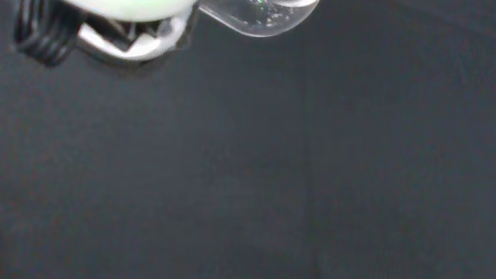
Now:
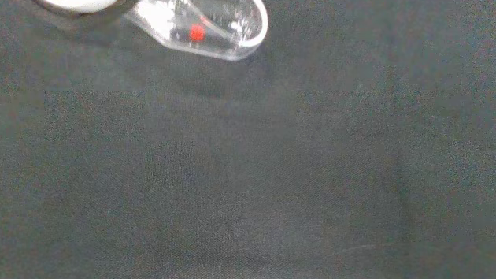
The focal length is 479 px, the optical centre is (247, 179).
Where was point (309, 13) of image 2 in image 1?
[259, 153]
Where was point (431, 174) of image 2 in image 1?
[341, 264]
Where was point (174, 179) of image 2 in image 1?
[167, 261]
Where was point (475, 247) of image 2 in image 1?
out of view
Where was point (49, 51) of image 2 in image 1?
[86, 171]
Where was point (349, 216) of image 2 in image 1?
out of view
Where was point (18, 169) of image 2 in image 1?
[61, 250]
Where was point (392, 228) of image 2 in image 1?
out of view
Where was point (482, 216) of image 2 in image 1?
out of view
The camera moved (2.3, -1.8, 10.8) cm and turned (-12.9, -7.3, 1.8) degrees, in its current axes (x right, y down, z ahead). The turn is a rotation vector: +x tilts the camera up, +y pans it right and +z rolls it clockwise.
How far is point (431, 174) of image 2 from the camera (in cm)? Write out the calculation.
Match in image 1: (341, 264)
Lens distortion: small
With the camera's turn undone = (341, 264) rotated by (12.9, 7.3, -1.8) degrees = (406, 152)
Parallax in x = 406 − 431 = -25 px
Pixels from centre = 406 − 247 = 159 px
Depth = (focal length × move right − pixels from centre × move ahead) / parallax = (479 × 2.3 − 159 × 10.8) / (-25) = (1101.7 − 1717.2) / (-25) = -615.5 / (-25) = 24.6 cm
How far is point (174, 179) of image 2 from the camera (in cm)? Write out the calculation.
Match in image 1: (167, 261)
Lens distortion: small
With the camera's turn undone = (167, 261) rotated by (12.9, 7.3, -1.8) degrees = (230, 153)
Parallax in x = 230 − 174 = 56 px
Pixels from centre = 230 − 247 = -17 px
Depth = (focal length × move right − pixels from centre × move ahead) / parallax = (479 × 2.3 − (-17) × 10.8) / 56 = (1101.7 − (-183.6)) / 56 = 1285.3 / 56 = 23.0 cm
